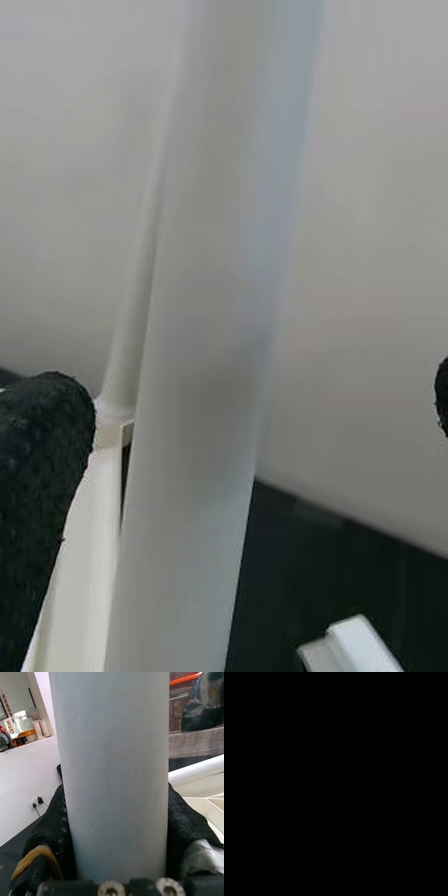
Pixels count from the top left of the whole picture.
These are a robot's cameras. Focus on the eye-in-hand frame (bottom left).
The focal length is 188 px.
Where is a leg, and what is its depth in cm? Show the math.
Position in the image: (111, 764)
Endpoints: (63, 777), (167, 777)
Apparent span = 167 - 63 = 104 px
True span ≈ 3.3 cm
Depth = focal length × true span / apparent span = 188 × 3.3 / 104 = 6.0 cm
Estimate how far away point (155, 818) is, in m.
0.056
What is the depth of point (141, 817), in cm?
5.4
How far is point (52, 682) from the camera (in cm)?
6.4
